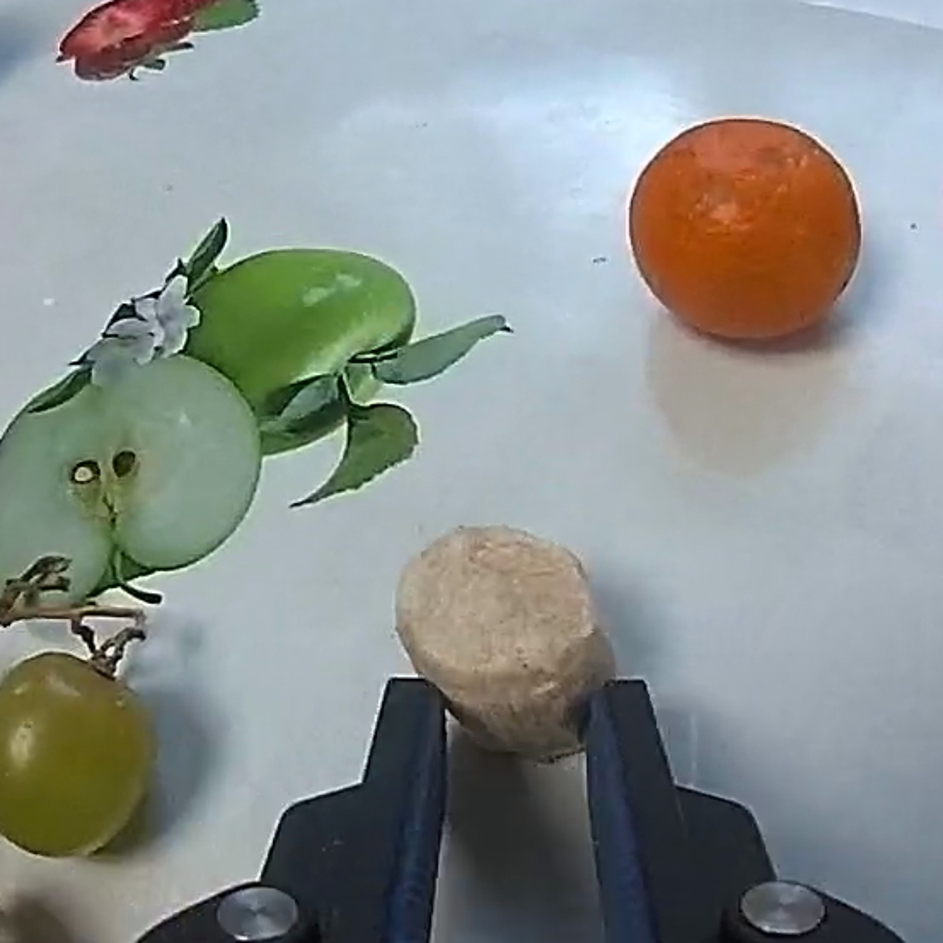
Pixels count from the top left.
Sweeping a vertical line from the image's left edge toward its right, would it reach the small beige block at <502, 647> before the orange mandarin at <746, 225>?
yes
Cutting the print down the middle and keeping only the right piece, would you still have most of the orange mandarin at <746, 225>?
yes
